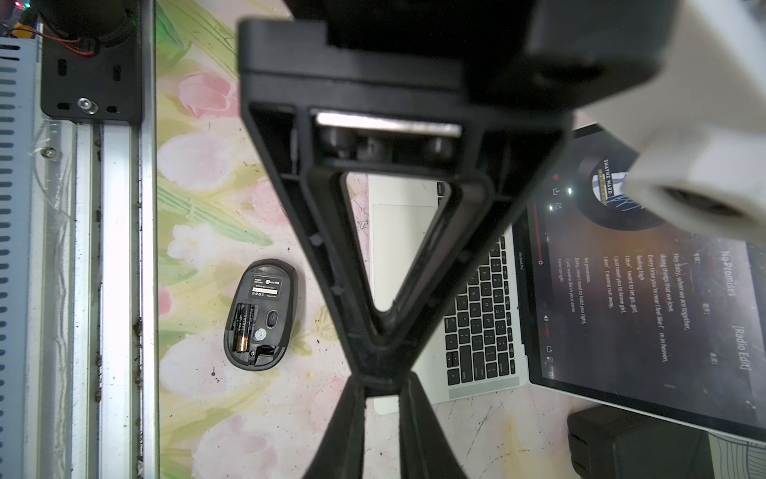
The camera sees the laptop @ (x=607, y=306) at a depth of 0.304 m.
From the hand's current position, the laptop @ (x=607, y=306) is to the right.
Distance from the claw tips to the wireless mouse receiver is estimated at 0.198 m.
